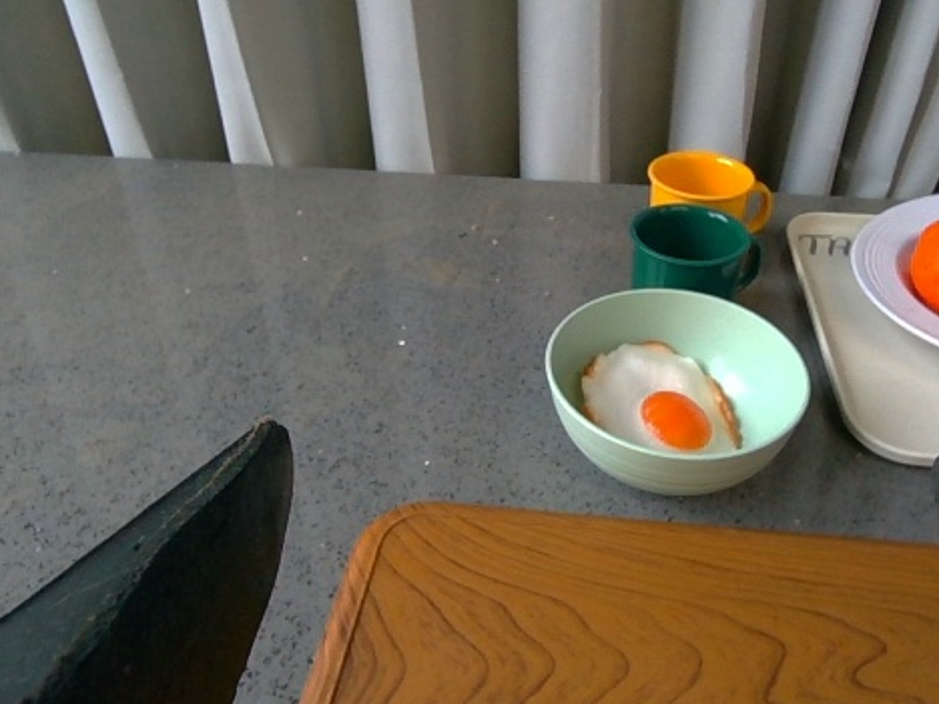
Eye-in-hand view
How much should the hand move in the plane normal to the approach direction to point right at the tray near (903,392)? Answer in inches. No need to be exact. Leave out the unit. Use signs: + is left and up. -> [-8, -9]
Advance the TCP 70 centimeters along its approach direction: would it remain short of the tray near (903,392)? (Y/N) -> N
